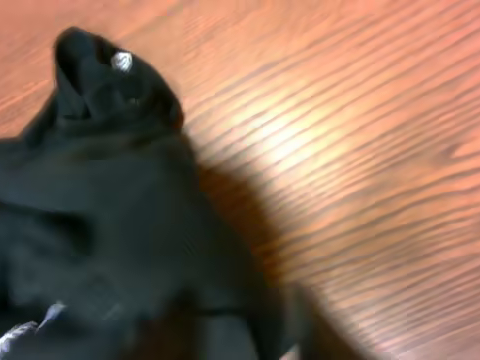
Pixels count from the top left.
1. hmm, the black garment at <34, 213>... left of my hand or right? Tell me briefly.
Confirmed: left.
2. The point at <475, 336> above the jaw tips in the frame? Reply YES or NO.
NO.
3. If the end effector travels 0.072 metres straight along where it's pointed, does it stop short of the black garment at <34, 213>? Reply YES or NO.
YES.
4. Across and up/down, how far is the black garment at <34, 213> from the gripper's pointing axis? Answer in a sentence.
Go 0.167 metres to the left and 0.060 metres down.
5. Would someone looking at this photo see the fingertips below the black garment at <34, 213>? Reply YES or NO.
YES.
